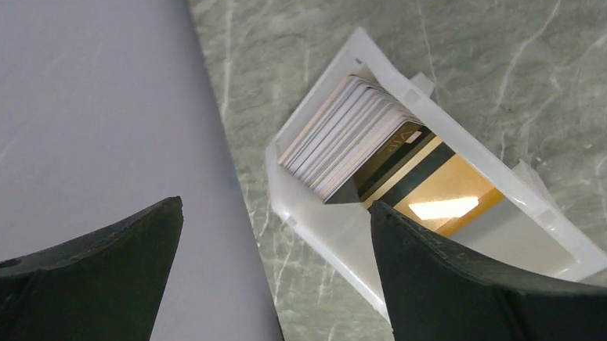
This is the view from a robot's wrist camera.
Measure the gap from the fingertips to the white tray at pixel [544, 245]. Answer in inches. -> roughly 6.1 inches
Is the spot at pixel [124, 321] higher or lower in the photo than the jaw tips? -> lower
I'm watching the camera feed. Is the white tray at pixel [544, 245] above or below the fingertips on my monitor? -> below
